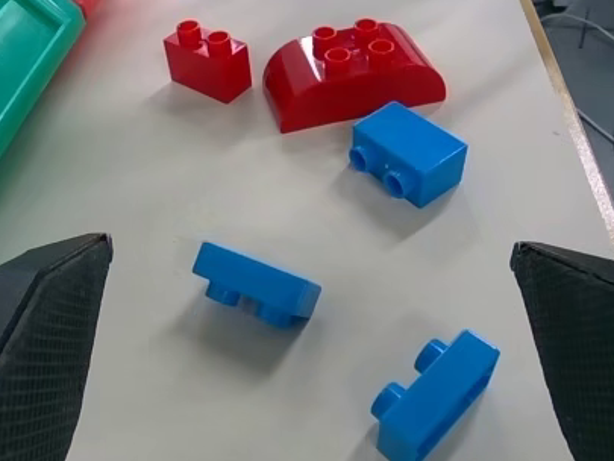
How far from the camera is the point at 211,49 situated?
8.84 inches

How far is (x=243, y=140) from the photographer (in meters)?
0.217

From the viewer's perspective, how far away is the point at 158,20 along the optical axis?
276 millimetres

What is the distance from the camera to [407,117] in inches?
7.91

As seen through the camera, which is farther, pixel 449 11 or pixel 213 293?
pixel 449 11

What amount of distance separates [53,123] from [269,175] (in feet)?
0.301

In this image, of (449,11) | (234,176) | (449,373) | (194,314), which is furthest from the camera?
(449,11)

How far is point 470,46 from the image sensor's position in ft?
0.812

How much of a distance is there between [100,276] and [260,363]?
0.227 feet

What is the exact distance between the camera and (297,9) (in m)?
0.275

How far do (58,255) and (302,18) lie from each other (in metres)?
0.215

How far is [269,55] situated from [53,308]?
0.652 feet

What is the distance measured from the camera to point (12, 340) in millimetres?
63

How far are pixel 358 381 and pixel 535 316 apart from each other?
6.2cm

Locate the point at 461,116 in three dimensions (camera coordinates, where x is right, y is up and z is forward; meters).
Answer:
(0.055, 0.041, 0.219)

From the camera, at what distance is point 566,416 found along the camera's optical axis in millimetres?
88

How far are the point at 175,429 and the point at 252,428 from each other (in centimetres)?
1.9

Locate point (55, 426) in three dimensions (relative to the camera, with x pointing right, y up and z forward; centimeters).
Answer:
(-3.1, -2.5, 7.3)

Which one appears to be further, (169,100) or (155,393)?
(169,100)

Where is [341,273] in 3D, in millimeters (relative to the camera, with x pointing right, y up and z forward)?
(10, -12, 174)

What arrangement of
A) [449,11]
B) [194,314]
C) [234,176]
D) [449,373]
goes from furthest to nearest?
[449,11] → [234,176] → [194,314] → [449,373]

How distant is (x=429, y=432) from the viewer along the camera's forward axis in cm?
12.9

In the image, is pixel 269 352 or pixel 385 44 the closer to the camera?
pixel 269 352
